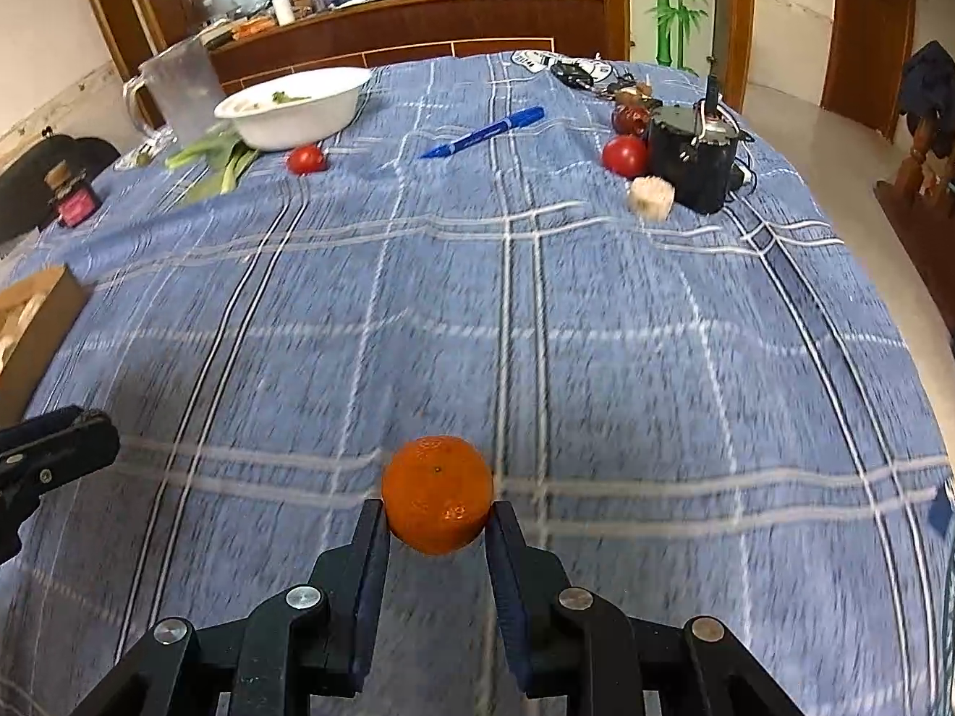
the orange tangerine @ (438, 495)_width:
3cm
